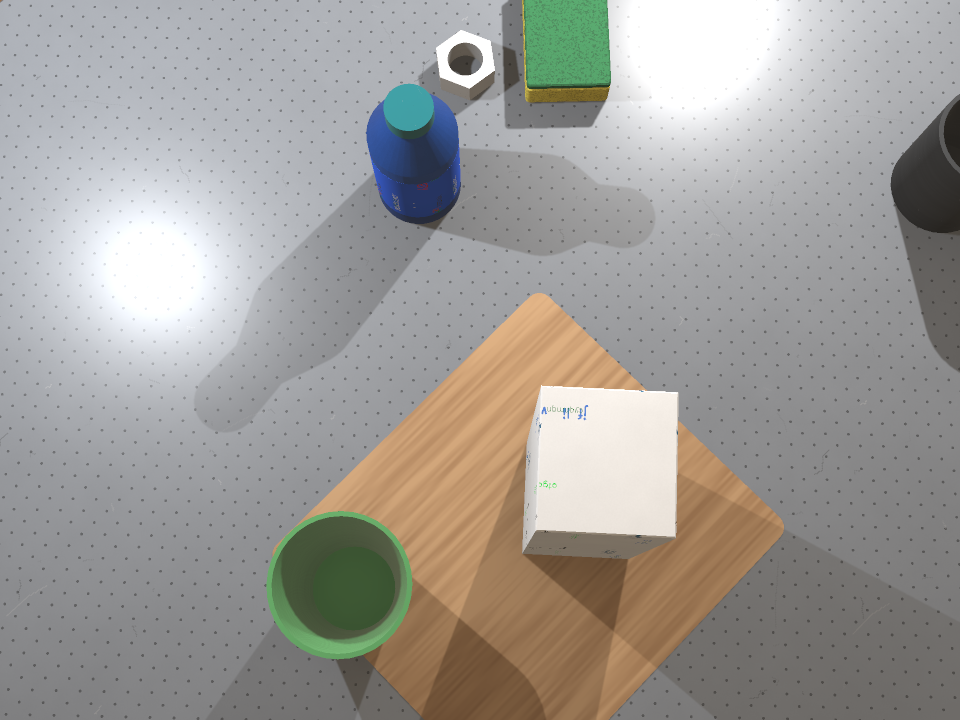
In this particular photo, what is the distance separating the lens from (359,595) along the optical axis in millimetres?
812

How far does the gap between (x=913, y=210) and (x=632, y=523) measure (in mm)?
369

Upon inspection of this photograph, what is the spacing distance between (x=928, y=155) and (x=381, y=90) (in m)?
0.373

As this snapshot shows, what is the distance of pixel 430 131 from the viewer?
75.8 cm

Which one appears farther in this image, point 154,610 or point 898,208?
point 898,208

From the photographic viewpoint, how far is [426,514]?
0.827 m

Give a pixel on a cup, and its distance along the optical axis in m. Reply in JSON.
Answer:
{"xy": [339, 585], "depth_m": 0.813}

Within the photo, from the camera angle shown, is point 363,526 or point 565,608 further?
point 565,608

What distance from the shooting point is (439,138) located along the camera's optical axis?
2.515 feet

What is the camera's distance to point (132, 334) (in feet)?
2.797

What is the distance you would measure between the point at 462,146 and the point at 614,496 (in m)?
0.346

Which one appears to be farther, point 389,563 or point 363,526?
point 389,563

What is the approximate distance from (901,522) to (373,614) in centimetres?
35.2

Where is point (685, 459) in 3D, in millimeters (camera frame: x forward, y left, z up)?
(834, -137, -66)

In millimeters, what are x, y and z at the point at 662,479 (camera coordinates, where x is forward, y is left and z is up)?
(625, -91, -60)

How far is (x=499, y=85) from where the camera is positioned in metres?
0.889

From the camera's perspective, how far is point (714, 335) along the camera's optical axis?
85.2 cm

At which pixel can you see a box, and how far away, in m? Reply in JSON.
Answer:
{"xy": [601, 472], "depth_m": 0.625}

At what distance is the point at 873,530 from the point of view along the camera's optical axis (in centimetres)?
82.5
